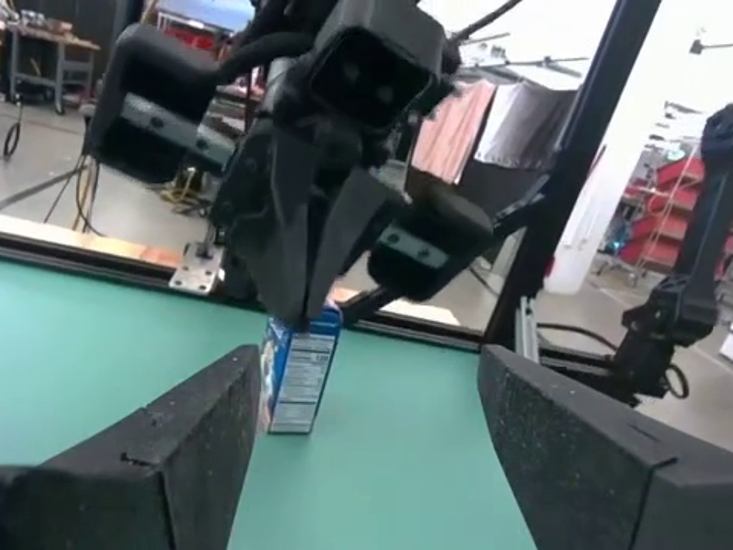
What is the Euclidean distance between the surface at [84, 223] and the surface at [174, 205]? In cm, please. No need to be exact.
About 277 cm.
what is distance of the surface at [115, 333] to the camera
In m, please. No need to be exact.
About 0.48 m.
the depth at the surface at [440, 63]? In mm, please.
About 208 mm.
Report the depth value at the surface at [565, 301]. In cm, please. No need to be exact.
About 432 cm.
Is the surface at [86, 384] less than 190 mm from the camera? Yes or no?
No.
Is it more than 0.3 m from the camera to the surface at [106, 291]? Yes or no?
Yes.
